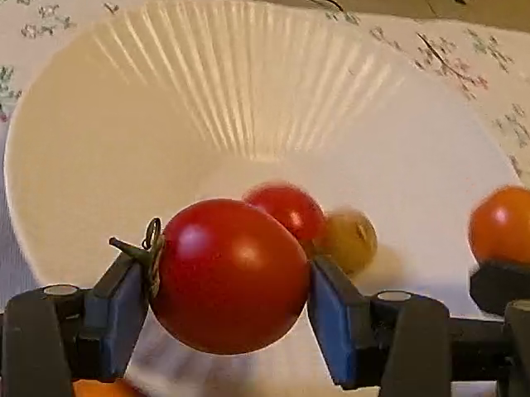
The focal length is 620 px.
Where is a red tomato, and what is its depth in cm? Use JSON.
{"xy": [233, 276], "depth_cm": 13.2}
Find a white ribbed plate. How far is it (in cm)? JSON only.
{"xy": [173, 105], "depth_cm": 26.6}
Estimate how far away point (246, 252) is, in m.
0.134
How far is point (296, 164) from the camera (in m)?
0.278
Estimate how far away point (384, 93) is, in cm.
29.2
